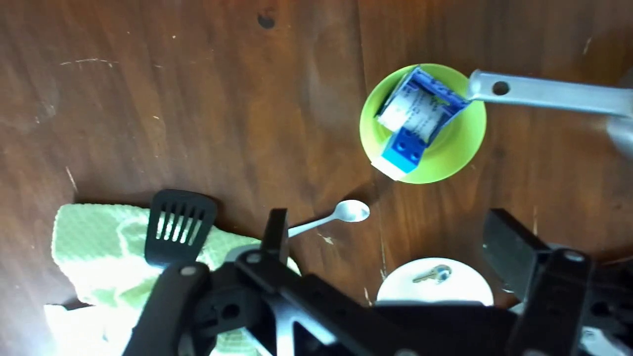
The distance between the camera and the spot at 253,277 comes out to 0.106 metres.
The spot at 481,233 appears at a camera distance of 0.438 metres.
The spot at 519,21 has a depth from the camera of 0.357 metres.
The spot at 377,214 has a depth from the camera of 0.446 metres.
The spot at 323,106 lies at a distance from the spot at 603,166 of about 0.312 metres.
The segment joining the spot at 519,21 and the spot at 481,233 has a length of 0.234 metres.
